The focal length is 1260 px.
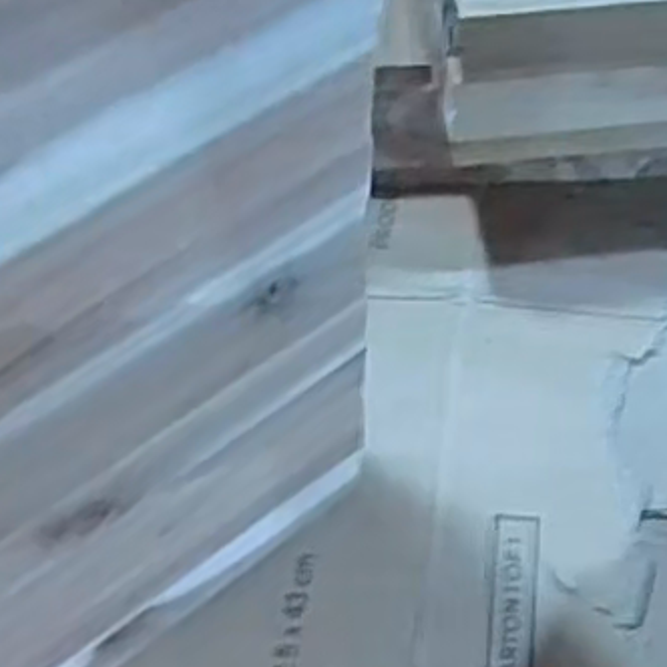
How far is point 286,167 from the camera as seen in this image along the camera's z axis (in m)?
0.41

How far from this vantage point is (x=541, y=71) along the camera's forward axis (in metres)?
0.61

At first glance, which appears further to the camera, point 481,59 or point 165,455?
point 481,59

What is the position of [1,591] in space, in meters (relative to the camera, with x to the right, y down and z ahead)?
(-0.121, 0.095, 0.476)

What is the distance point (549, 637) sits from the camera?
1.945ft

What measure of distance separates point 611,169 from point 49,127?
0.50m

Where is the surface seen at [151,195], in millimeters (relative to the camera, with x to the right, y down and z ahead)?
(-53, -41, 378)

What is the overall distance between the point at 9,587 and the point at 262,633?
0.527 ft

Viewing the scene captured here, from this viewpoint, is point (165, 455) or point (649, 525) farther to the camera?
point (649, 525)

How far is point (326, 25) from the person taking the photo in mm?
380

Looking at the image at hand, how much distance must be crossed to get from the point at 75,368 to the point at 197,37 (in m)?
0.12

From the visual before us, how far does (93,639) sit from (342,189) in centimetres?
24.6

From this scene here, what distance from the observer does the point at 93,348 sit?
0.41 m

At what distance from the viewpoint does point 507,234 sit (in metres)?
0.75

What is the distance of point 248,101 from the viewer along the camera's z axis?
0.38 meters

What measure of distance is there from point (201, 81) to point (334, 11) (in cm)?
4.9

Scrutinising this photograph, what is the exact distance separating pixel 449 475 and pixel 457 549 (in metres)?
0.04

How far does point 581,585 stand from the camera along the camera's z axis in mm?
608

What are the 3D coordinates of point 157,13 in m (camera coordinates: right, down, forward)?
(-0.045, -0.083, 0.331)

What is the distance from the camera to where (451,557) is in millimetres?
622
